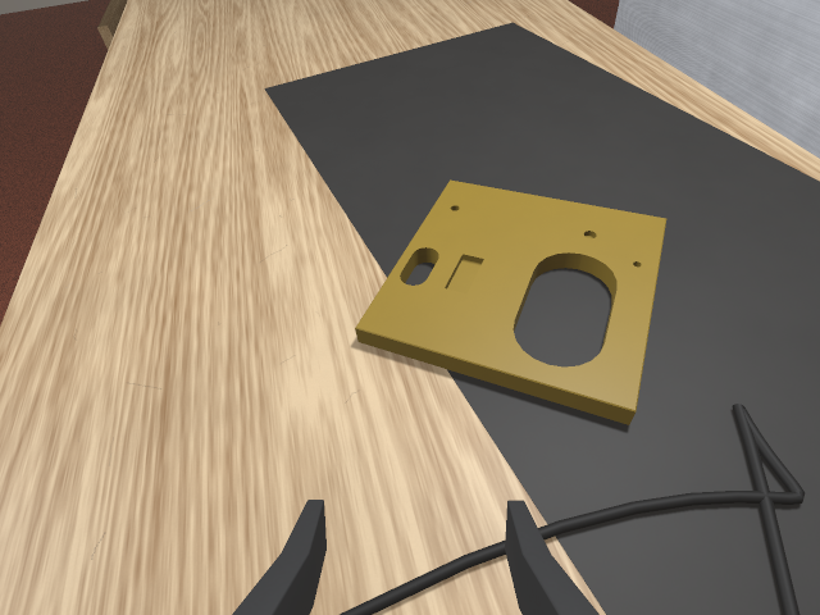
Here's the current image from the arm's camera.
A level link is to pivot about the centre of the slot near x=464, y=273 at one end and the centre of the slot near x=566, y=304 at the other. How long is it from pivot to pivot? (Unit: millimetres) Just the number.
53
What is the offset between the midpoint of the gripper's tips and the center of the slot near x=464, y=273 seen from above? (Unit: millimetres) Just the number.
145
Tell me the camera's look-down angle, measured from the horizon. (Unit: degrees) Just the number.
47
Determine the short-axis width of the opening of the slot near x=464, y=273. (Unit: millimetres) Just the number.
12
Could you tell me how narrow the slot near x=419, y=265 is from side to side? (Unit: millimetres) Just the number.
15
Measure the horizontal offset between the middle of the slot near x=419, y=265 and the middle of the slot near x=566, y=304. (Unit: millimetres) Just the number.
77
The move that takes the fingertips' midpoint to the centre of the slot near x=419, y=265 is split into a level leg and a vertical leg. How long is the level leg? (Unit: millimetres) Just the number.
151
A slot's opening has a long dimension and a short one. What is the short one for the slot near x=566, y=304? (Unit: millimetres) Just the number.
41
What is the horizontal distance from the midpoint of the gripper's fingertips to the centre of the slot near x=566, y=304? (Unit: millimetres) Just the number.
137
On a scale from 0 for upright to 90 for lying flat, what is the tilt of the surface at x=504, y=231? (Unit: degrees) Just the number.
90
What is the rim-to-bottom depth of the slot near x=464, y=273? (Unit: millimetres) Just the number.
4
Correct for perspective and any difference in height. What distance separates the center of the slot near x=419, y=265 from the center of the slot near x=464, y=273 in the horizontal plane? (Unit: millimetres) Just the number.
24
